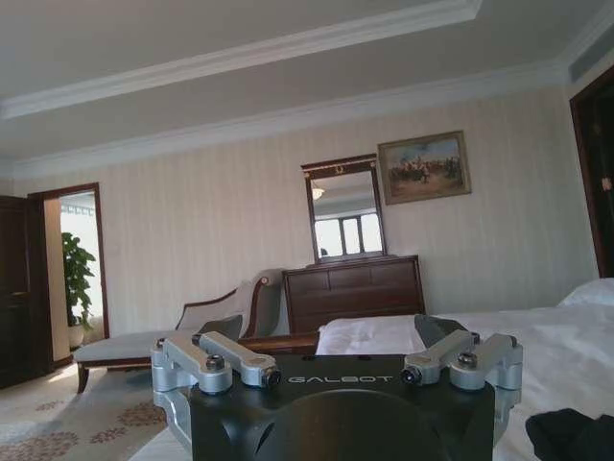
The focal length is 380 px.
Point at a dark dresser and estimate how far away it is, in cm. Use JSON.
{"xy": [374, 287], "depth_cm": 310.4}
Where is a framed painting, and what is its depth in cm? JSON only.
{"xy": [423, 168], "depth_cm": 352.9}
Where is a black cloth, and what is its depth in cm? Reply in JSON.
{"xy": [563, 434], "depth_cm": 39.7}
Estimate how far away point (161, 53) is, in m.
2.767
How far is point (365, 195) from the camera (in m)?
3.583
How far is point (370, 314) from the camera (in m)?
3.096
